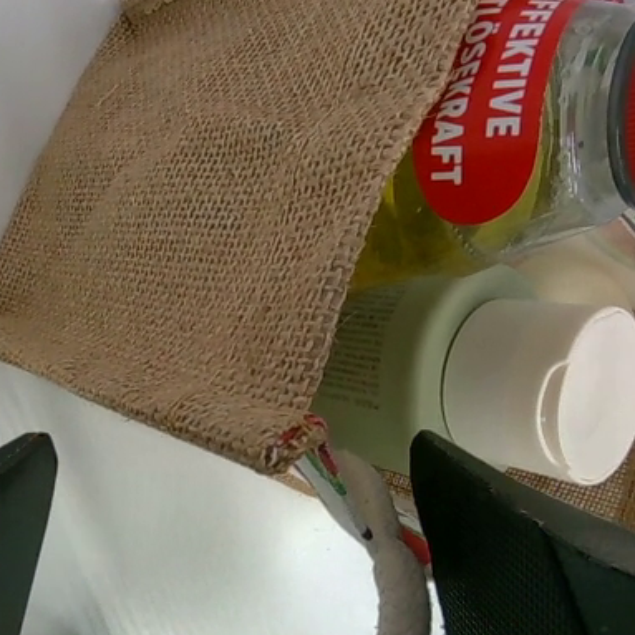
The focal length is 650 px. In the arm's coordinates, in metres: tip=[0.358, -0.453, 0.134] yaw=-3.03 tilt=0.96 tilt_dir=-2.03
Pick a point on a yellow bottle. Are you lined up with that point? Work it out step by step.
Yellow bottle: at (546, 133)
Spot straight below the gripper: (52, 393)
Gap right in the picture ≈ 0.021 m
Gap up in the picture ≈ 0.062 m
Picture right, in the arm's axes = (cos(yaw), sin(yaw)) = (cos(-3.03), sin(-3.03)) = (-0.994, -0.111)
Picture up, in the arm's axes = (-sin(yaw), cos(yaw)) = (0.111, -0.994)
Move = gap right × picture right + gap up × picture up = 0.021 × (-0.994, -0.111) + 0.062 × (0.111, -0.994) = (-0.014, -0.064) m
New position = tip + move = (0.358, -0.453) + (-0.014, -0.064) = (0.344, -0.517) m
Distance to move = √((-0.014)² + (-0.064)²) = 0.066 m
Lined up (within 0.02 m)? 0.066 ≥ 0.02, so no
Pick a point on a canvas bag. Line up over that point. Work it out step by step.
Canvas bag: at (231, 216)
Spot straight below the gripper: (52, 393)
Gap right in the picture ≈ -0.007 m (measured parallel to the ground, though from here the point appears right of the landing spot)
Gap up in the picture ≈ 0.051 m
Picture right, in the arm's axes = (cos(yaw), sin(yaw)) = (cos(-3.03), sin(-3.03)) = (-0.994, -0.111)
Picture up, in the arm's axes = (-sin(yaw), cos(yaw)) = (0.111, -0.994)
Move = gap right × picture right + gap up × picture up = -0.007 × (-0.994, -0.111) + 0.051 × (0.111, -0.994) = (0.013, -0.050) m
New position = tip + move = (0.358, -0.453) + (0.013, -0.050) = (0.371, -0.503) m
Distance to move = √(0.013² + (-0.050)²) = 0.052 m
Already lined up (within 0.02 m)? 0.052 ≥ 0.02, so no
